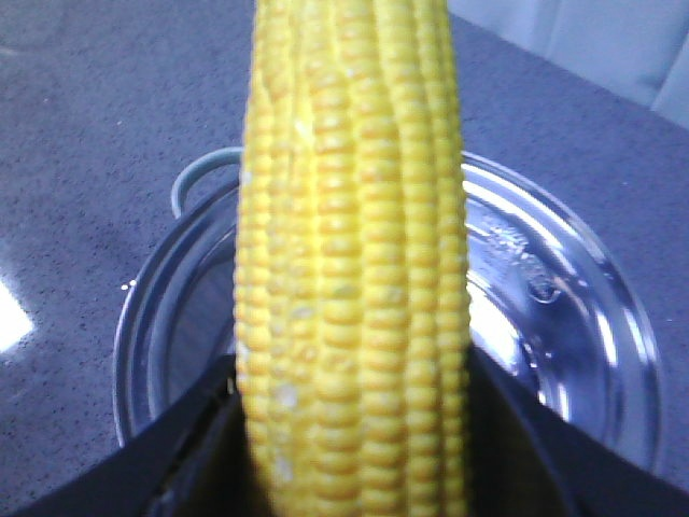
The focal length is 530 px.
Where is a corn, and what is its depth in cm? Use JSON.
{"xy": [352, 301], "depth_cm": 8.3}
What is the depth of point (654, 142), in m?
0.490
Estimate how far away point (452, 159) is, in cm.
9.7
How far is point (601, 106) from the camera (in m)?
0.520
